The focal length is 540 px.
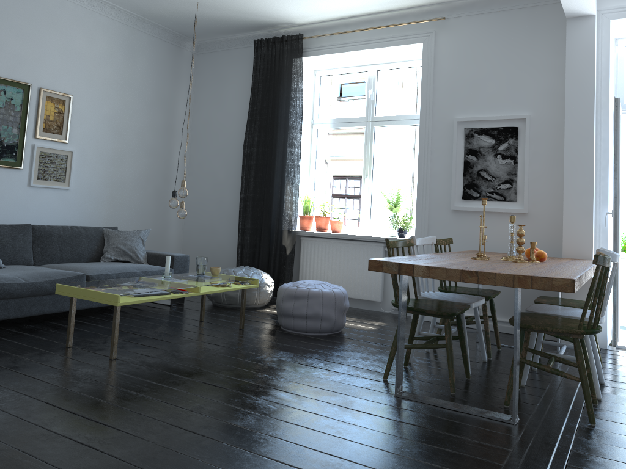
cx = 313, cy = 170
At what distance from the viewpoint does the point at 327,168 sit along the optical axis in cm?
647

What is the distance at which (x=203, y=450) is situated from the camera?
2.08 meters

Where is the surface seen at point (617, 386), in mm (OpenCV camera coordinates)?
(1868, 1327, 3307)

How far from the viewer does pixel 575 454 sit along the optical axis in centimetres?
226

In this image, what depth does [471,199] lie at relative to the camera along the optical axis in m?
5.07

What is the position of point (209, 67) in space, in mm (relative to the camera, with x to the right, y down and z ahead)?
(-1331, -1331, 6957)

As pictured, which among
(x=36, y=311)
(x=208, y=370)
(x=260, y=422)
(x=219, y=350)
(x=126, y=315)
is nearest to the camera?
(x=260, y=422)

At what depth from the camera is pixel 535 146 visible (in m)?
4.83

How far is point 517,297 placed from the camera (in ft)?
8.56

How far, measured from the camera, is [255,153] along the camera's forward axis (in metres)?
6.24

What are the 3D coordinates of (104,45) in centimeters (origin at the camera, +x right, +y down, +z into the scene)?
(-228, -136, 587)

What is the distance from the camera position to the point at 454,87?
17.3 ft

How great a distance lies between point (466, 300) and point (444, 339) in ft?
1.10

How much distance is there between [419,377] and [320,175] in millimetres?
3502

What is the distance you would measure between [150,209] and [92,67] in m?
1.77

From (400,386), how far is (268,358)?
3.14 feet

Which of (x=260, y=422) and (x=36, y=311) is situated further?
(x=36, y=311)

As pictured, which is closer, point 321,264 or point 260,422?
point 260,422

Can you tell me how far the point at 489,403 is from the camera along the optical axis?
9.34 feet

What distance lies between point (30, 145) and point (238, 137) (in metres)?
2.31

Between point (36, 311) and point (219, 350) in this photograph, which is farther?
point (36, 311)

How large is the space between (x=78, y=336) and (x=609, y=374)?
11.9 ft

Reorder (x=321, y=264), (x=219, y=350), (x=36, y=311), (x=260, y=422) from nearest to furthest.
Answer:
(x=260, y=422) → (x=219, y=350) → (x=36, y=311) → (x=321, y=264)
